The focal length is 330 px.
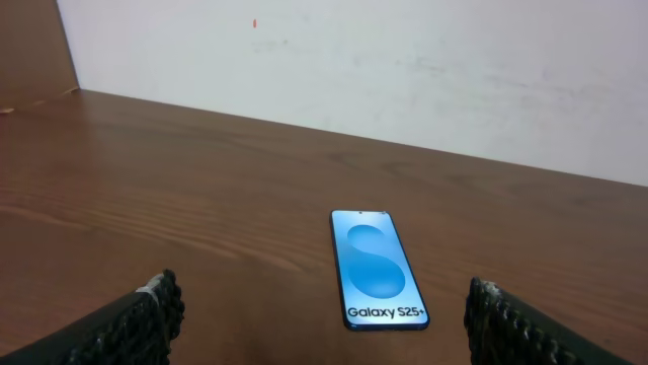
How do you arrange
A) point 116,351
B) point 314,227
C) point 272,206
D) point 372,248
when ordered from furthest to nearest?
1. point 272,206
2. point 314,227
3. point 372,248
4. point 116,351

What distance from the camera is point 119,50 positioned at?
0.60m

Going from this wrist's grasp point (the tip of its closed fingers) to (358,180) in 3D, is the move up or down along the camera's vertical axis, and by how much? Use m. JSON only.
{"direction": "up", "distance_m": 0.036}

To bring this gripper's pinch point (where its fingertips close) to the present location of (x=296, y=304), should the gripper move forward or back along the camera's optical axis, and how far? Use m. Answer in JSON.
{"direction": "forward", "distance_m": 0.192}

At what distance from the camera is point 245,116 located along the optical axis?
628 mm

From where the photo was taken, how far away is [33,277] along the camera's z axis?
0.903 feet

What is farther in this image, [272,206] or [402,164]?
[402,164]

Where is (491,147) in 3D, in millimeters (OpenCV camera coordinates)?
(300, -64, 598)

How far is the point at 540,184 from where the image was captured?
0.55 meters

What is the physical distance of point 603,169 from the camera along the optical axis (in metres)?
0.59

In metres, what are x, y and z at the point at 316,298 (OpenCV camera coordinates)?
(-0.009, 0.104, 0.295)

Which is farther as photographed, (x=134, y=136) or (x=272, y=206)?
(x=134, y=136)

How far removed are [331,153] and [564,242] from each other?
13.58 inches

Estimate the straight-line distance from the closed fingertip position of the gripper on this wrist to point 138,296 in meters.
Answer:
0.05

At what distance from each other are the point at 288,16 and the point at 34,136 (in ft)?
1.36

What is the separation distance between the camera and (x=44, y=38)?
1.832 feet

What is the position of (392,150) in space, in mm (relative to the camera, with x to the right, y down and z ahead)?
(116, -57, 586)

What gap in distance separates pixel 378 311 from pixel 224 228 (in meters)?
0.18

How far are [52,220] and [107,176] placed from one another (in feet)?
0.29

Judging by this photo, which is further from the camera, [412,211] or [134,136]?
[134,136]

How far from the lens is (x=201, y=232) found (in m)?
0.35

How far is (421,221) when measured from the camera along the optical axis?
416 mm

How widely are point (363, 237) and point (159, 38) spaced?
1.664 feet

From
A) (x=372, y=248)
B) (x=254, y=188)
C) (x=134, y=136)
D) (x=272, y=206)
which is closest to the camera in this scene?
(x=372, y=248)

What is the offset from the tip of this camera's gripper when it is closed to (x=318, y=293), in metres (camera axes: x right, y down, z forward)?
(-0.007, 0.067, 0.205)

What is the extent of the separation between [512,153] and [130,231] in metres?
0.61

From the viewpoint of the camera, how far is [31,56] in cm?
54.5
